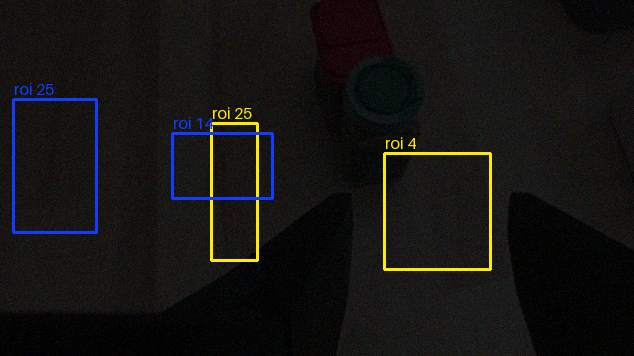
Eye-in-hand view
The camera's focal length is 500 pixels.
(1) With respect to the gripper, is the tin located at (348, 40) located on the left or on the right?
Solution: Left, that's it.
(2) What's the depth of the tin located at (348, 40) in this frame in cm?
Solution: 32.0cm, roughly.
